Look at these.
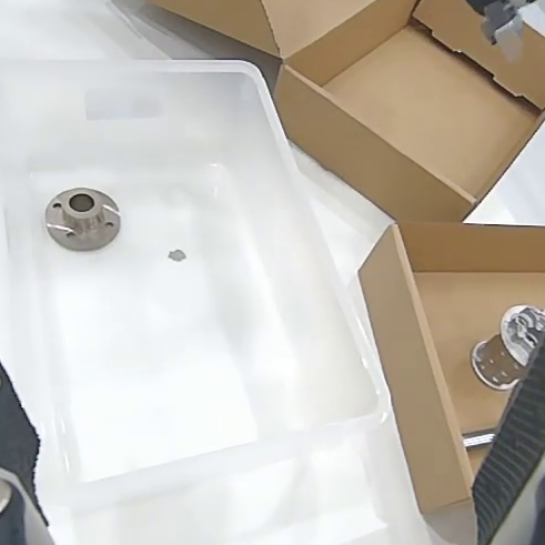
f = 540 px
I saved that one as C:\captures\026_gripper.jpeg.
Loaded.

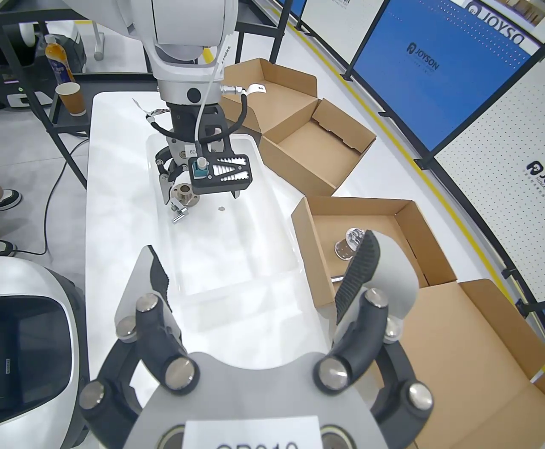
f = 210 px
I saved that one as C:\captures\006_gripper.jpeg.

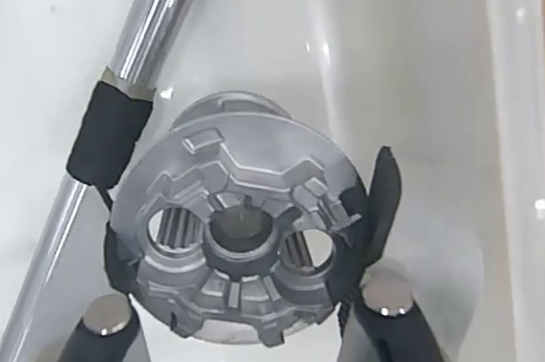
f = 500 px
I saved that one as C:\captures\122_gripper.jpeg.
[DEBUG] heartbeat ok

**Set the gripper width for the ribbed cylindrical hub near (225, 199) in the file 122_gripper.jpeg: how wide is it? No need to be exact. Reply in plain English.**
The ribbed cylindrical hub near (225, 199) in the file 122_gripper.jpeg: about 2 inches.

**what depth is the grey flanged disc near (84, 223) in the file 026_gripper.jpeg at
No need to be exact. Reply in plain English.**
The camera is 15 inches from the grey flanged disc near (84, 223) in the file 026_gripper.jpeg.

